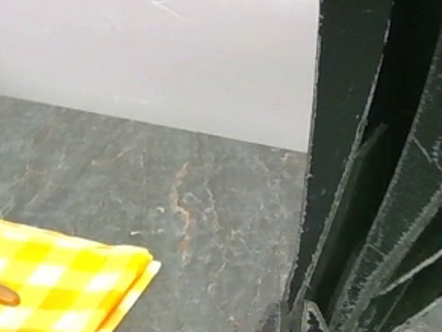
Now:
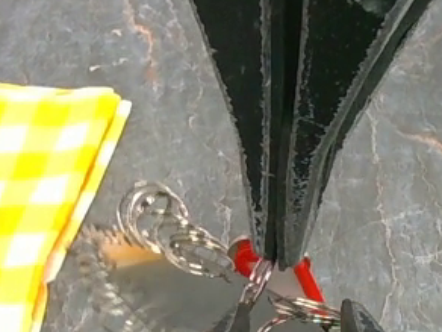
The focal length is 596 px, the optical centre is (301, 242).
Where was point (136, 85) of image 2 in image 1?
[168, 252]
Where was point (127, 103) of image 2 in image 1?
[158, 264]
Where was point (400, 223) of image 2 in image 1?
out of view
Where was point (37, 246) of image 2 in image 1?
out of view
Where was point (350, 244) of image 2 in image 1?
out of view
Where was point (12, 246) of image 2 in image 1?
out of view
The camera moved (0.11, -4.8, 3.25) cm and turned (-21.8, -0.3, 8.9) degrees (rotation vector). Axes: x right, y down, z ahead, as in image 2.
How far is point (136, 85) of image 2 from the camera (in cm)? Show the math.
In image 1: (168, 252)
Lens distortion: small
Corrected for the turn = (168, 252) rotated by (21.8, 0.3, -8.9) degrees = (148, 39)
Shift in y = 39 − 85 = -46 px
Pixels from centre = 39 − 242 = -203 px
Depth = (focal length × move down − pixels from centre × move ahead) / shift = (596 × (-4.8) − (-203) × 3.25) / (-46) = (-2860.8 − (-659.75)) / (-46) = -2201.05 / (-46) = 47.8 cm
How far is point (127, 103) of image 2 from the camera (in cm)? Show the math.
In image 1: (158, 264)
Lens distortion: small
Corrected for the turn = (158, 264) rotated by (21.8, 0.3, -8.9) degrees = (141, 54)
Shift in y = 54 − 103 = -49 px
Pixels from centre = 54 − 242 = -188 px
Depth = (focal length × move down − pixels from centre × move ahead) / shift = (596 × (-4.8) − (-188) × 3.25) / (-49) = (-2860.8 − (-611)) / (-49) = -2249.8 / (-49) = 45.9 cm
